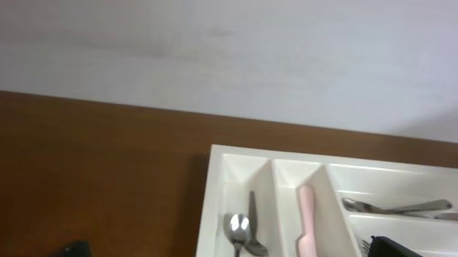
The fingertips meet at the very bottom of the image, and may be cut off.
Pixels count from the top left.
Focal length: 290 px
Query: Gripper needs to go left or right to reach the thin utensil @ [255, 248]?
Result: right
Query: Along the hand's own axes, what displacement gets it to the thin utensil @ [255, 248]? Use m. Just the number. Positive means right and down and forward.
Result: (0.030, 0.189, 0.194)
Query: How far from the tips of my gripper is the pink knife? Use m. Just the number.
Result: 0.302
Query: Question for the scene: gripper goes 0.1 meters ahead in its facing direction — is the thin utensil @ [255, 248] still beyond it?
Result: yep
